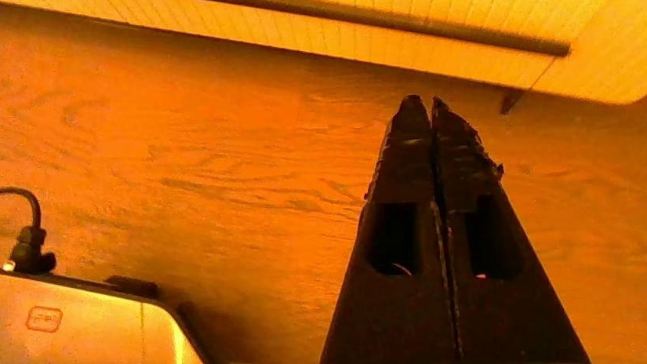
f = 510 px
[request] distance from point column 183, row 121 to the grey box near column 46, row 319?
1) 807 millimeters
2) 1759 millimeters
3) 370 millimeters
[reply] 3
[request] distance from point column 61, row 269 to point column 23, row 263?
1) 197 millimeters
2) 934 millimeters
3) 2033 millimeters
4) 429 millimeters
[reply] 1
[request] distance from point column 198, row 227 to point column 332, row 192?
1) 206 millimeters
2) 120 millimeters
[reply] 1
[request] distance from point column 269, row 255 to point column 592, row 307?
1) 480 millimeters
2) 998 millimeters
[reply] 1
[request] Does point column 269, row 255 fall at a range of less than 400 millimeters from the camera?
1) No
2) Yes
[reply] 1
